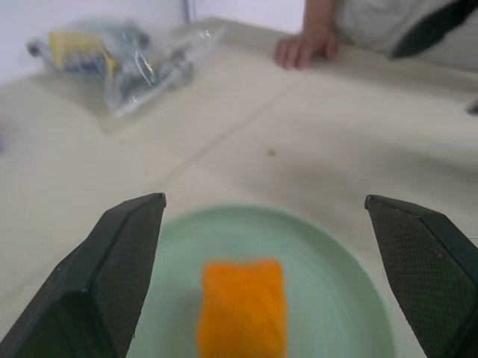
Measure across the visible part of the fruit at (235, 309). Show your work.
Real size ≈ 4.8 cm
Edges: (202, 309), (287, 309)
Size in pixels = 287 - 202 = 85 px
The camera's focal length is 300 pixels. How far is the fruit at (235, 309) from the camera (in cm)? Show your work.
Depth = focal length × real size / size in pixels = 300 × 4.8 / 85 = 16.9 cm
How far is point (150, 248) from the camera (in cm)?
8.7
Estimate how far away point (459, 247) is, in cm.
6.5
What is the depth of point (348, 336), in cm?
19.3
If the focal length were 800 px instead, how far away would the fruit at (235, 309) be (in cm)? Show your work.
Depth = focal length × real size / size in pixels = 800 × 4.8 / 85 = 45.2 cm
